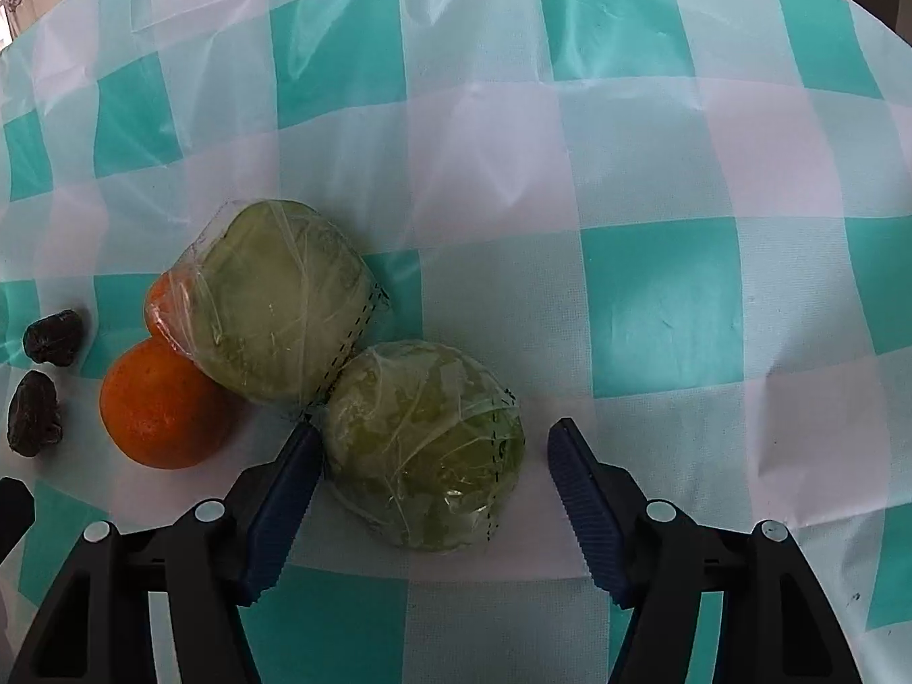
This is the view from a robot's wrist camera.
Pulling the green-and-white checked plastic cloth at pixel (624, 160) toward the side edge of the photo it's closest to: left or right?
right

From the middle of the image, which direction, right or left, should a sideways sweep go so that it meets the green-and-white checked plastic cloth at pixel (624, 160) on its way to the border?
right

